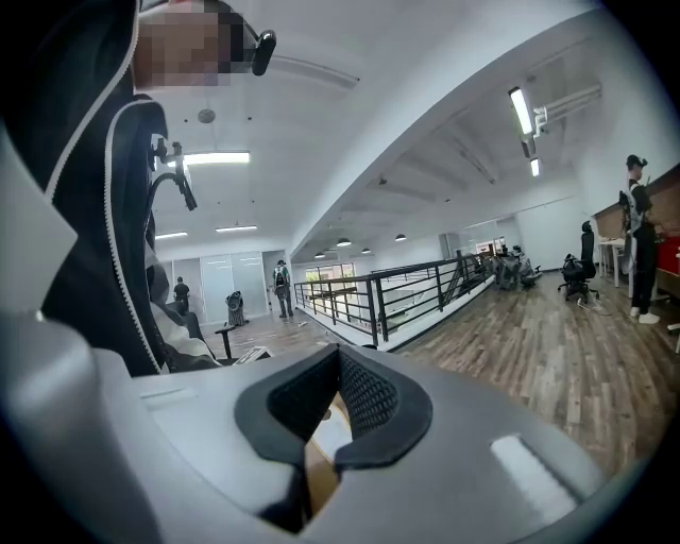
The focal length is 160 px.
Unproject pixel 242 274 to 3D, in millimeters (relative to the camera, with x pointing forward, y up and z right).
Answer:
(5034, -348, -3394)

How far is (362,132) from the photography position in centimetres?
156.8

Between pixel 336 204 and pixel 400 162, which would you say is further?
pixel 400 162

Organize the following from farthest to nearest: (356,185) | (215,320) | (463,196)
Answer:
(463,196), (215,320), (356,185)

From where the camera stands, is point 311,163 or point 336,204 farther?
point 311,163

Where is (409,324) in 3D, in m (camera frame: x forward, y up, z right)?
(2.372, -0.965, 1.103)

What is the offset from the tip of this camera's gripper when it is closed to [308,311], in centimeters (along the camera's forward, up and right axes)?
(432.3, -129.9, -91.7)

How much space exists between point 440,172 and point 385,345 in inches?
180.59

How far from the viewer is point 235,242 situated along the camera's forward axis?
5.03m

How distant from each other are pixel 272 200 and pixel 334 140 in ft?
9.61

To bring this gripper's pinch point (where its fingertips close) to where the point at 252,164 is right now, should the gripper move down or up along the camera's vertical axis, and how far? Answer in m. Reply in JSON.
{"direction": "up", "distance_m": 2.157}

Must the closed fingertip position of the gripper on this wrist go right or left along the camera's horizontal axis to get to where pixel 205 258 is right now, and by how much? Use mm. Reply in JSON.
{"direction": "left", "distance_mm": 4652}

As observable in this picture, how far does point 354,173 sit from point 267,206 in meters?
3.97

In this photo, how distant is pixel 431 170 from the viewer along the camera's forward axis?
3608 millimetres

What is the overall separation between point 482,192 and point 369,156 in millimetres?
5693

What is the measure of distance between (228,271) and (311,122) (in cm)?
504.2

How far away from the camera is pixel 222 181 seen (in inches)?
119.55

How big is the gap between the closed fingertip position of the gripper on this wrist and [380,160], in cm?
177.0

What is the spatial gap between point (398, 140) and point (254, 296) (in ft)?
18.76

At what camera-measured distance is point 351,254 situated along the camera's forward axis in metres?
6.96

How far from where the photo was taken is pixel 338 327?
2797 mm

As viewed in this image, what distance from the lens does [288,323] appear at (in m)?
3.82

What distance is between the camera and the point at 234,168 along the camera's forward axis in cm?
276.2

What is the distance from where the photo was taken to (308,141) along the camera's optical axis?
252.2 centimetres

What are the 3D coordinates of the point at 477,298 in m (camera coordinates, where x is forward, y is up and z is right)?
(2.987, -0.769, 3.138)

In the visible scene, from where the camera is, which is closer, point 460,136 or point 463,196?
point 460,136

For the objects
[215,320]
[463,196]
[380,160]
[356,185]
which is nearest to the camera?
[380,160]
